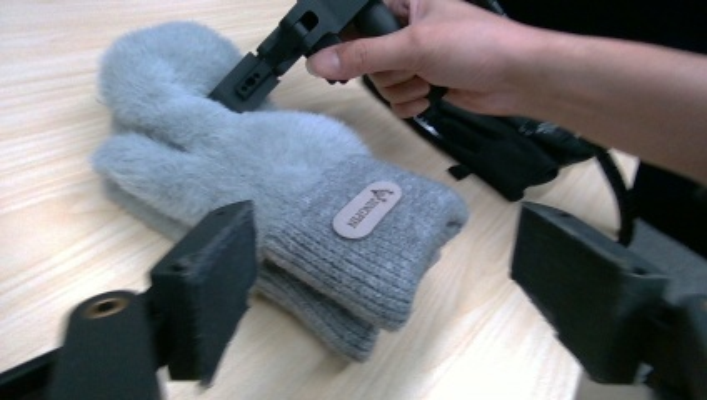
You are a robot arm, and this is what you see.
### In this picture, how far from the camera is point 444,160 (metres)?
0.302

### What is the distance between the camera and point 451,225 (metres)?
0.166

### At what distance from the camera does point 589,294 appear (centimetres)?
7.3

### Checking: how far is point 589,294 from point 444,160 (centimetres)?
23.7

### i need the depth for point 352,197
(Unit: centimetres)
16.0

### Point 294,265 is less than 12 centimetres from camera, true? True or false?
false

